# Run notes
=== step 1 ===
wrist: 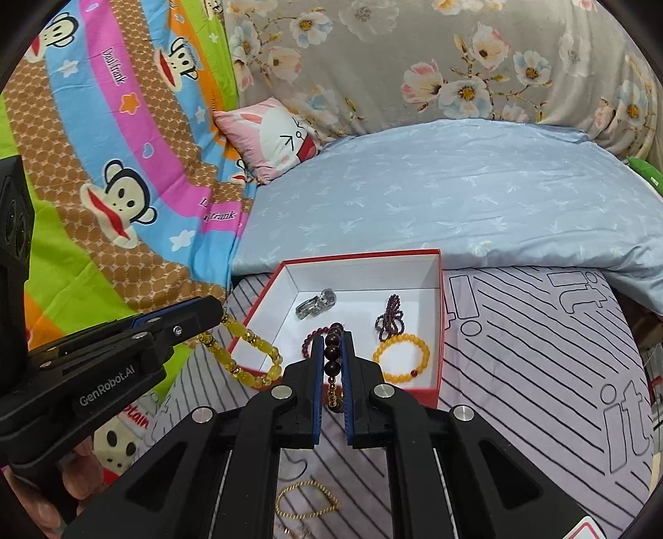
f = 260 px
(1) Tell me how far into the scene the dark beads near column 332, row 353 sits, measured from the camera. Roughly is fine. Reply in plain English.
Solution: The camera is 12cm from the dark beads near column 332, row 353.
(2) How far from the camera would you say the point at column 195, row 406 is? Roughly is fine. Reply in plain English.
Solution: Approximately 29cm.
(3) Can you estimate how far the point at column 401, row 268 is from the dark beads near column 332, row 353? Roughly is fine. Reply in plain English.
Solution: Estimated: 23cm.
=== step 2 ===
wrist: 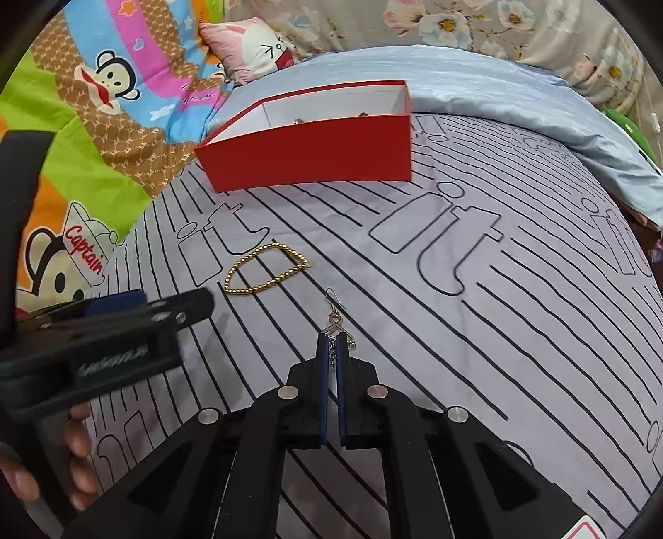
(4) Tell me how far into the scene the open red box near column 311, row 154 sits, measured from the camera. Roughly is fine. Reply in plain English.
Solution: 22cm from the camera.
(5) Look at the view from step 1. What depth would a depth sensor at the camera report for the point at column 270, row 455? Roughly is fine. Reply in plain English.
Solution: Approximately 5cm.
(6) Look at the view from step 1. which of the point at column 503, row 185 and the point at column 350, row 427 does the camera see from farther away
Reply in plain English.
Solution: The point at column 503, row 185, by depth.
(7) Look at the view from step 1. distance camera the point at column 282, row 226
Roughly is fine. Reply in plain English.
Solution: Maybe 54cm.
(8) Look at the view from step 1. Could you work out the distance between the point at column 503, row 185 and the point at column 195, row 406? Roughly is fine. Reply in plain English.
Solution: Close to 68cm.
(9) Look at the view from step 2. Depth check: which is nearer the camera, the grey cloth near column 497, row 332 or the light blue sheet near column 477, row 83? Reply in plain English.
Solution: That's the grey cloth.
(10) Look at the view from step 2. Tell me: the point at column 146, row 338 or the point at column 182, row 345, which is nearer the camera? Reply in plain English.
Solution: Should be the point at column 146, row 338.
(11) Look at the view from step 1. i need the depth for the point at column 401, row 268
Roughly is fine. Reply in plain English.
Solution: It's about 33cm away.
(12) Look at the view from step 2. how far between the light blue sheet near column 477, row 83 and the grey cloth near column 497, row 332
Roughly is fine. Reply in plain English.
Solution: I get 55cm.
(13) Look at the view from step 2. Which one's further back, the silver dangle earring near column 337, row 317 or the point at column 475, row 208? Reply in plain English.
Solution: The point at column 475, row 208 lies farther out.
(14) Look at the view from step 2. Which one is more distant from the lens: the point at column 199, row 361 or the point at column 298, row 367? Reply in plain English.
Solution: My answer is the point at column 199, row 361.
